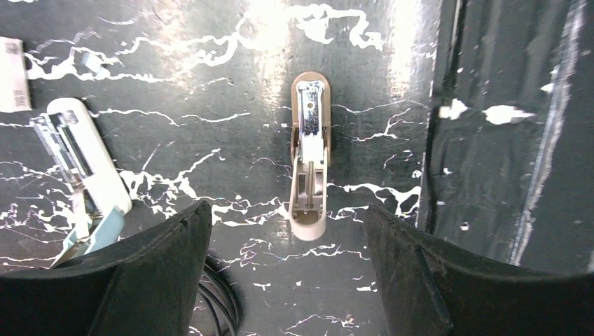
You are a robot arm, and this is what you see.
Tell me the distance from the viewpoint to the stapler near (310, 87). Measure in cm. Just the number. 20.8
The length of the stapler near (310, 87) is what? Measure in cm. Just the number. 11.6
